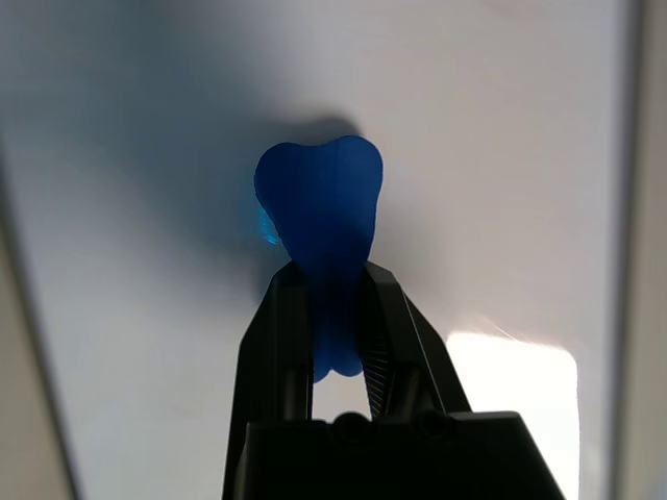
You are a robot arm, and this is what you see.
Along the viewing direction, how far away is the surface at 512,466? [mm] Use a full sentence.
The estimated depth of the surface at 512,466 from the camera is 61 mm.
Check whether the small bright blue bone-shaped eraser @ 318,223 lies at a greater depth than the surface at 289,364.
Yes
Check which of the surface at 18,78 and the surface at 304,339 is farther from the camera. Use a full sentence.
Checking the surface at 18,78 against the surface at 304,339, the farther from the camera turns out to be the surface at 18,78.
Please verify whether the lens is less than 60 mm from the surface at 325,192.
No
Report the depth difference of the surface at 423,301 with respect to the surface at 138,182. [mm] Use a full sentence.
The surface at 423,301 sits deeper in the scene than the surface at 138,182, by 24 mm.
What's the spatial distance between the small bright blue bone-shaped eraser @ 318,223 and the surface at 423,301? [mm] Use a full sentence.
Between the small bright blue bone-shaped eraser @ 318,223 and the surface at 423,301, the distance is 64 mm.
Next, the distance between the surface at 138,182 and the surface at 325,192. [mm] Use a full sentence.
A straight line from the surface at 138,182 to the surface at 325,192 would be 67 mm long.
